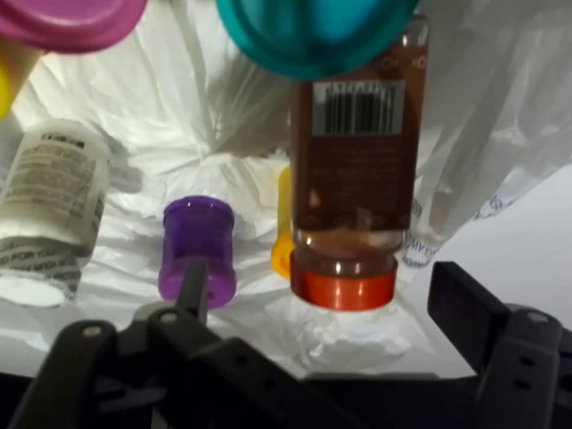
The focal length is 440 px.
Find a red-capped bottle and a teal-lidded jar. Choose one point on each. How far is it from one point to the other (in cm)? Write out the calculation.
Red-capped bottle: pixel (355, 172), depth ≈ 15.4 cm
Teal-lidded jar: pixel (320, 33), depth ≈ 12.0 cm
Difference in the image plane ≈ 4.0 cm
Depth difference = 15.4 − 12.0 = 3.4 cm
Distance = √(difference in the image plane² + depth difference²) = √(4.0² + 3.4²) = 5.2 cm
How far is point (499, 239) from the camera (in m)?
0.309
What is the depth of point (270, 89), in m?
0.192
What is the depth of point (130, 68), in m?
0.187
